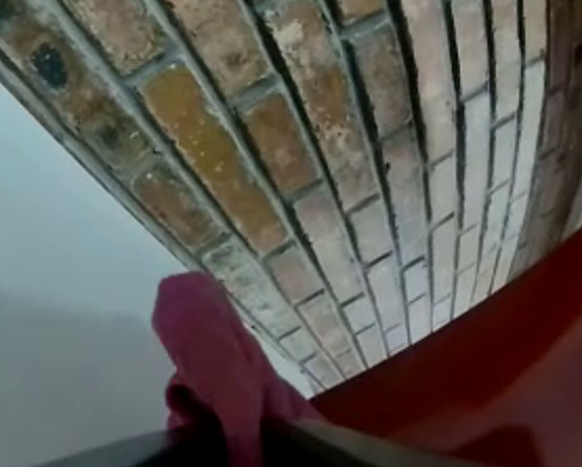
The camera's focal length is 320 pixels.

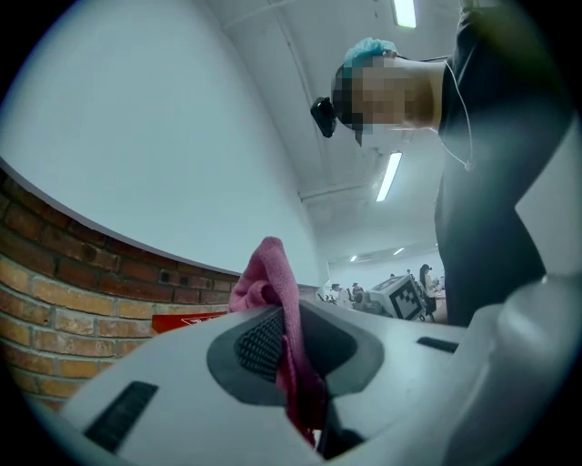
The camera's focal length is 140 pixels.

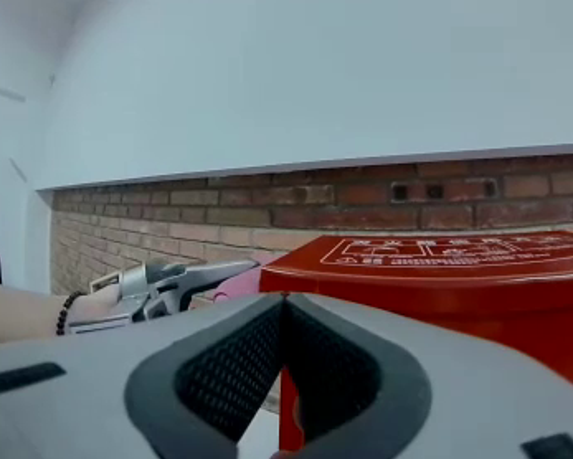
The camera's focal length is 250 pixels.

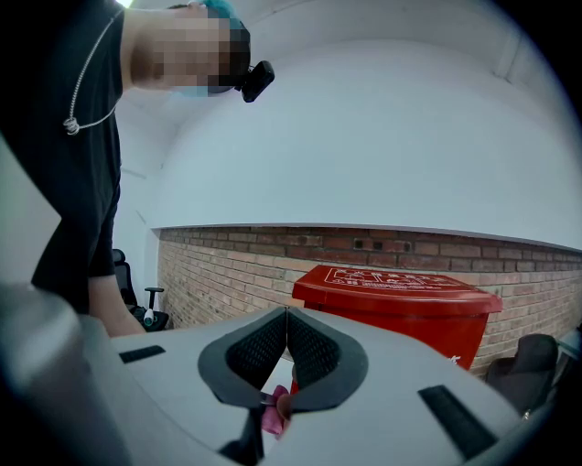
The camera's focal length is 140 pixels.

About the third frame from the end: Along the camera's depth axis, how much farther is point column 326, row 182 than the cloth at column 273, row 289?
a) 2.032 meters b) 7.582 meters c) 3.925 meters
a
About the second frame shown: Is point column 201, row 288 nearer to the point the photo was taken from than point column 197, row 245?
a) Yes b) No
b
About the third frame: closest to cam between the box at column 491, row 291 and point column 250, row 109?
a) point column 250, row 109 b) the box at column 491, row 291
b
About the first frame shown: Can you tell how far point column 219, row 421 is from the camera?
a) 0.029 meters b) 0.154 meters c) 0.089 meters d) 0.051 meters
c
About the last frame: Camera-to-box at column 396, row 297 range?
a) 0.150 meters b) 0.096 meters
a
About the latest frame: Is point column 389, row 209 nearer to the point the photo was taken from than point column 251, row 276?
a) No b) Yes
b
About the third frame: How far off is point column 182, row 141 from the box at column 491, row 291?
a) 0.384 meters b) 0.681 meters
b
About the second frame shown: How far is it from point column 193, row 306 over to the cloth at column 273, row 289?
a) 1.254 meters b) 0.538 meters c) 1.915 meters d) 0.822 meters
b
